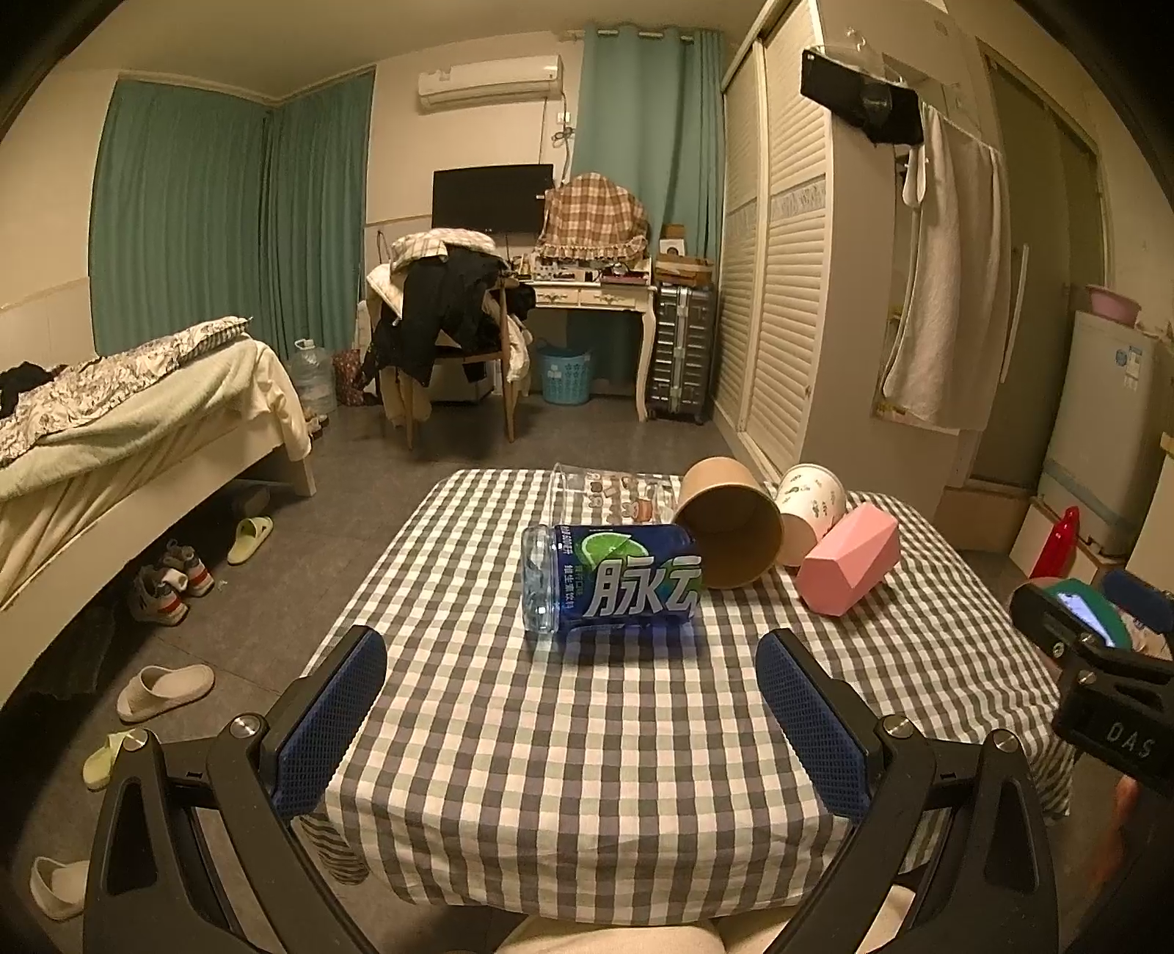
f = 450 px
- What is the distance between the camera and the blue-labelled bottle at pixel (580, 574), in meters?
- The camera is 0.261 m from the blue-labelled bottle at pixel (580, 574).
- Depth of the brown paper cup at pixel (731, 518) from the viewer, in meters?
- Close to 0.359 m.
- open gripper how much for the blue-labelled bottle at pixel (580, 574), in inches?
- Something like 2.4 in.
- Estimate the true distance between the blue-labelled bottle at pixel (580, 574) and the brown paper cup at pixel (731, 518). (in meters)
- Around 0.164 m, point to point.
